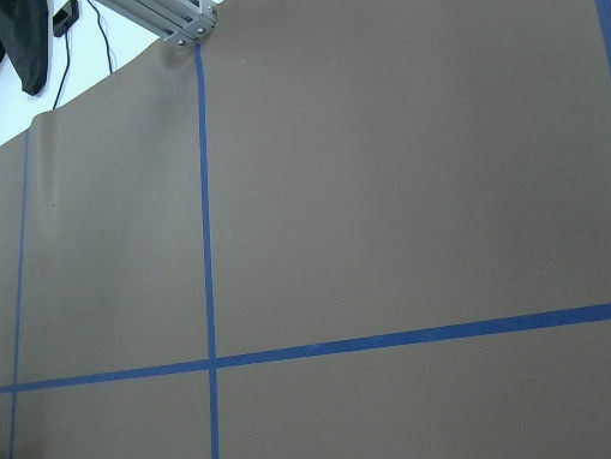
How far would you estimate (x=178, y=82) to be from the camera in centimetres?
66.5

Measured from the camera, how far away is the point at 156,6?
59.9cm

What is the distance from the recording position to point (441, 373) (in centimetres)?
40.8

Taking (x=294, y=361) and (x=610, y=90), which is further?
(x=294, y=361)

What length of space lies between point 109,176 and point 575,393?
589mm

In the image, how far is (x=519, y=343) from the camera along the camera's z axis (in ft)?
1.243

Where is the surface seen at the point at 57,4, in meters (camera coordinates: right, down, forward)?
(-0.514, -0.466, 1.160)

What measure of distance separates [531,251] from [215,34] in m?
0.432

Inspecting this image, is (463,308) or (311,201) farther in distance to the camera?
(311,201)

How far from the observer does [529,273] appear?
0.383m

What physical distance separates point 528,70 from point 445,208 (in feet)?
0.382

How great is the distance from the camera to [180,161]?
2.090 ft

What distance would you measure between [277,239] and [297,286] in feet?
0.171

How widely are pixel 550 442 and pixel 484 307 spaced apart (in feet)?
0.321

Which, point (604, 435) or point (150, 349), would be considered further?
point (150, 349)

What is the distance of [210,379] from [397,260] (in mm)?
234

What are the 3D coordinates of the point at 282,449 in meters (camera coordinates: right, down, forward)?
(-0.020, 0.194, 0.482)

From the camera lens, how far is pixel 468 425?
0.389m

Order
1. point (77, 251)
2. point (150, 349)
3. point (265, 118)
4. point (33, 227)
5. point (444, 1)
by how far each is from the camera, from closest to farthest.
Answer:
point (444, 1) → point (265, 118) → point (150, 349) → point (77, 251) → point (33, 227)

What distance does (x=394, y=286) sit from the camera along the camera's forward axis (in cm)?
44.5

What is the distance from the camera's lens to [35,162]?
0.850 metres

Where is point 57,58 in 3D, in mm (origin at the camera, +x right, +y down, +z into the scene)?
(-488, -336, 1099)

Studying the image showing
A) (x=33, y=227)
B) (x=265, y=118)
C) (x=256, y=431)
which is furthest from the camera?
(x=33, y=227)
